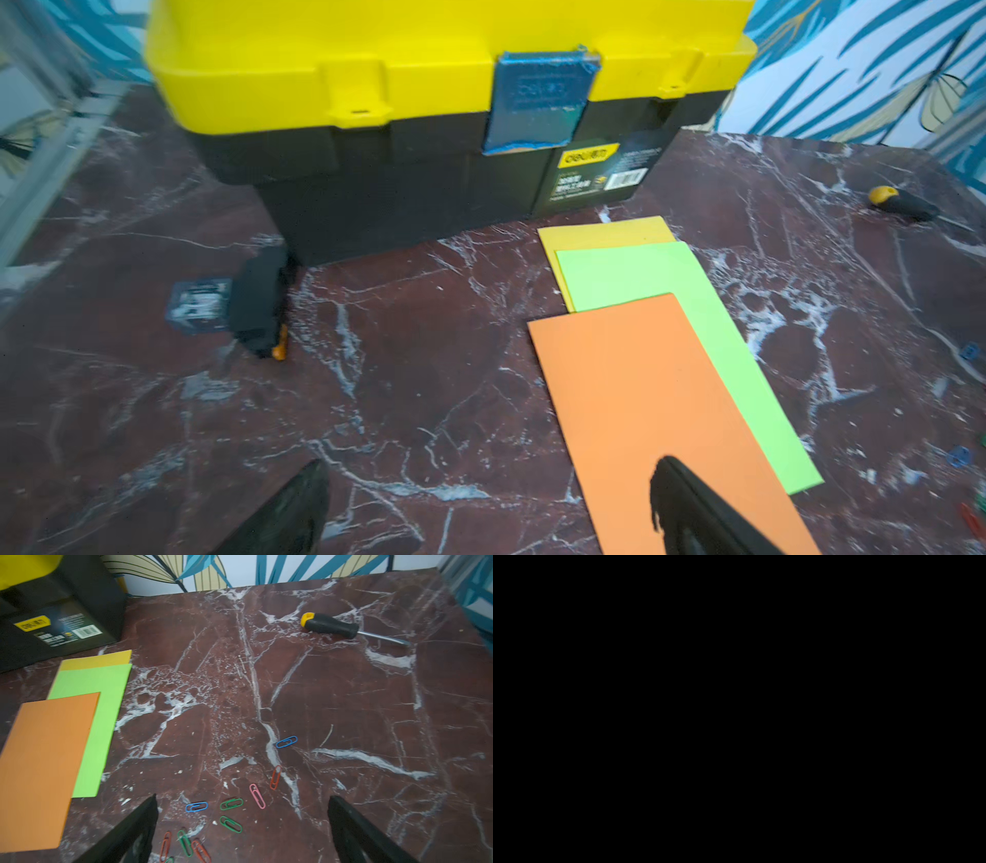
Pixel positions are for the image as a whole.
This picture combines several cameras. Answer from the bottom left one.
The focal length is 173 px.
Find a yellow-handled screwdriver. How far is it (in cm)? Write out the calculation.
Position in the image: (331, 627)
Edges: (301, 619), (409, 644)
Apparent span = √((409 - 301)² + (644 - 619)²) = 111 px
True span ≈ 16.5 cm
Depth = focal length · true span / apparent span = 173 · 16.5 / 111 = 25.7 cm
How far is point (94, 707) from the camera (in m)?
0.295
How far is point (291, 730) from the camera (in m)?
0.238
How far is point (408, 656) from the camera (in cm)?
25.7
